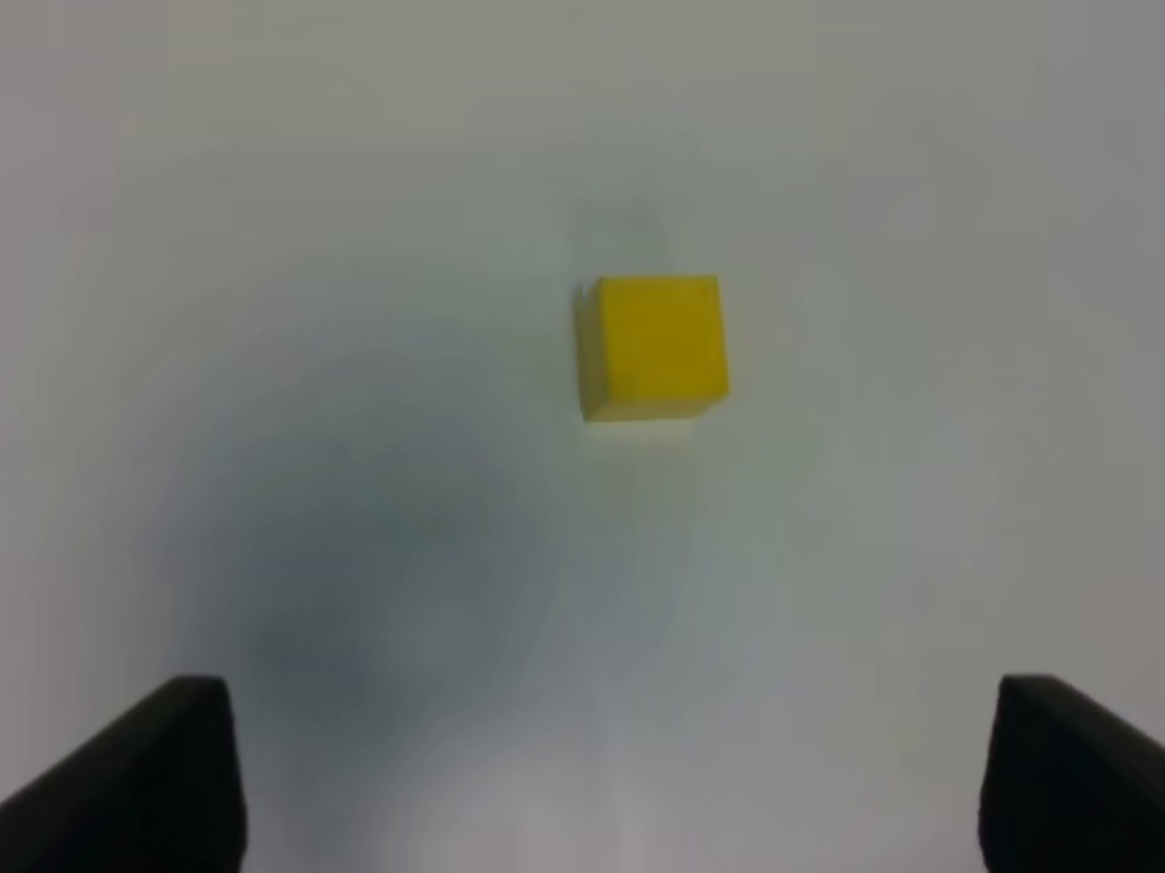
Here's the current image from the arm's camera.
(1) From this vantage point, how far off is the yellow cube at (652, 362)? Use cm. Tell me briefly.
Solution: Estimated at 34.4 cm.
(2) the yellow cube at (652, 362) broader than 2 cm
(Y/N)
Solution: Y.
